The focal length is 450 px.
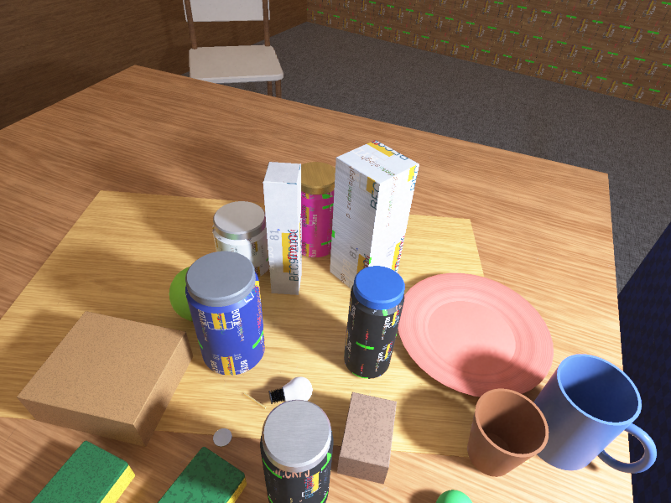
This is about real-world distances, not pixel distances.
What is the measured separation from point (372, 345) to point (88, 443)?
12.54 inches

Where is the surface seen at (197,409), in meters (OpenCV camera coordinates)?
(-0.164, 0.188, 0.535)

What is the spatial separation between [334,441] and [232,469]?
0.384 feet

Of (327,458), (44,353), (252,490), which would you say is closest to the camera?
(327,458)

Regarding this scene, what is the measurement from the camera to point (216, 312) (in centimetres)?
48.1

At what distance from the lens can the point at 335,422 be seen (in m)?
0.532

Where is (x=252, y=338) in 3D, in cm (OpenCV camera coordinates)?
(-9.9, 10.4, 53.8)

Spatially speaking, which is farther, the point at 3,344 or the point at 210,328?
the point at 3,344

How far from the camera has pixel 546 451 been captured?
501 millimetres

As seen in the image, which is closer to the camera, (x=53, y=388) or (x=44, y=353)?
(x=53, y=388)

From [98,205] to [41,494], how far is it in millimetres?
510

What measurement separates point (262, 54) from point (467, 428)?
225.3 cm

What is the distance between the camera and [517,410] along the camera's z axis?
49.1 cm

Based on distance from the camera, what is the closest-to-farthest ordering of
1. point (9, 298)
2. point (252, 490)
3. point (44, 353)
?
point (252, 490) < point (44, 353) < point (9, 298)

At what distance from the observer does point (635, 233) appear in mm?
2128

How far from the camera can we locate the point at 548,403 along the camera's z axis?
0.480 m

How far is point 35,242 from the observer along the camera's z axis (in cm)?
73.2

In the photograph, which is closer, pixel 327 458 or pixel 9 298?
pixel 327 458

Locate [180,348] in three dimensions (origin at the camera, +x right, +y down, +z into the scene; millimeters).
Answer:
(-187, 117, 545)

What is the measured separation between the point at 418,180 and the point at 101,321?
628 millimetres

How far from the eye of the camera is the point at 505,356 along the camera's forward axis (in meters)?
0.606

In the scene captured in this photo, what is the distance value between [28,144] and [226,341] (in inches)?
29.57

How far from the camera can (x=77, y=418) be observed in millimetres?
485
